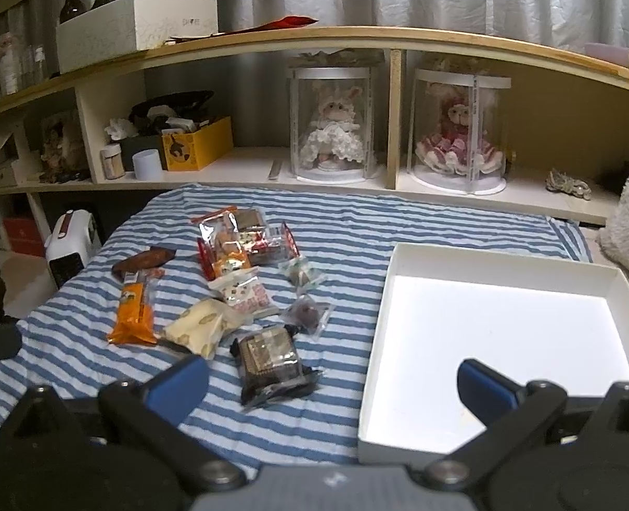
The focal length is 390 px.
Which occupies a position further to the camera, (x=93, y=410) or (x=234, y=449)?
(x=234, y=449)

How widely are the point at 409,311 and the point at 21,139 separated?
1.25 m

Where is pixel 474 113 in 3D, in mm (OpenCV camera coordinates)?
(268, -244, 587)

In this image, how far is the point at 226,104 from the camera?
981mm

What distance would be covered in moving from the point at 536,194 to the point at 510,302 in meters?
0.34

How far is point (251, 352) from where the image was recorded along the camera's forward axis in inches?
14.75

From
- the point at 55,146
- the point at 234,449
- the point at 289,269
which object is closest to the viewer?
the point at 234,449

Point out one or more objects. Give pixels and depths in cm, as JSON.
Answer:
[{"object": "dark cake pack", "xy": [268, 361], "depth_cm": 36.4}, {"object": "white empty box", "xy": [501, 334], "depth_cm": 40.5}]

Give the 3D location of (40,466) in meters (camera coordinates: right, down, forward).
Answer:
(-0.049, 0.036, 0.047)

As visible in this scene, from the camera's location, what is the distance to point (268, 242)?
0.52m

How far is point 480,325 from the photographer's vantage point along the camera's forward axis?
0.42 meters

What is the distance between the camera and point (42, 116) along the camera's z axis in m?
1.06

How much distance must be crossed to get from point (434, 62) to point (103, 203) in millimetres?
846

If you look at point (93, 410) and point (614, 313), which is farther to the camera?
point (614, 313)

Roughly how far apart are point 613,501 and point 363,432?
0.883 feet

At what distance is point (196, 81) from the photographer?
3.174 ft

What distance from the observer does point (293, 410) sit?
351 mm

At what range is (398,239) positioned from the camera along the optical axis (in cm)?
56.3
